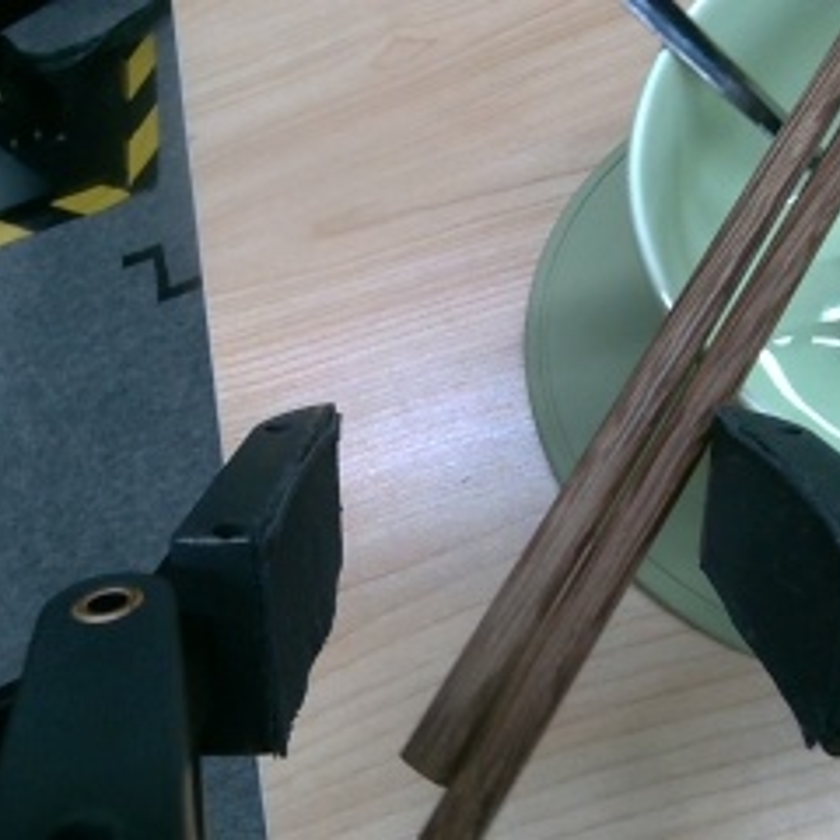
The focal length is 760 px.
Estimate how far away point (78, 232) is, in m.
1.13
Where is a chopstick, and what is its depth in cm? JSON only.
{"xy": [516, 670], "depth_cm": 8.8}
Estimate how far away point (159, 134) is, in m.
1.16
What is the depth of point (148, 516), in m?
0.94
